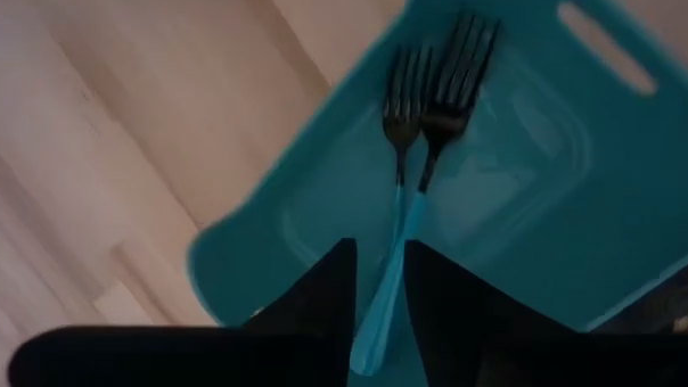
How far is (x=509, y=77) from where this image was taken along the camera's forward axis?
0.196 m

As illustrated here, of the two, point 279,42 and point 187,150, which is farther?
point 187,150

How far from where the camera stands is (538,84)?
19.3 cm

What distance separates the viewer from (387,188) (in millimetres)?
227

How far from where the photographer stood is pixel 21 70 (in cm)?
26.7

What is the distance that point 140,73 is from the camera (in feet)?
0.810

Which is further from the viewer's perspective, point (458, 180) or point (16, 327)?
point (16, 327)

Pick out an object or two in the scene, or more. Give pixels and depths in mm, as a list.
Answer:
- teal tray (578, 204): 202 mm

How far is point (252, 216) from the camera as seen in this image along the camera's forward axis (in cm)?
23.2

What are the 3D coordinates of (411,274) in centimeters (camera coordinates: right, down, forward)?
(1.7, 2.1, 9.4)

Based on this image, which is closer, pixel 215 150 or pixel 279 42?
pixel 279 42

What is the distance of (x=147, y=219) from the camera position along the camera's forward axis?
0.909 feet

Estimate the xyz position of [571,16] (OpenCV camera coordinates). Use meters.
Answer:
(0.116, -0.091, 0.185)

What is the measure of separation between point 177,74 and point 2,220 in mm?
214

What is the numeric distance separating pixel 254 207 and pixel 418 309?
16.5 cm

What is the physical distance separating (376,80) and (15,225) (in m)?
0.322

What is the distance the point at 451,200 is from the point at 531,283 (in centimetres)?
6.6

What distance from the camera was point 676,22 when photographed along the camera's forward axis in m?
0.176
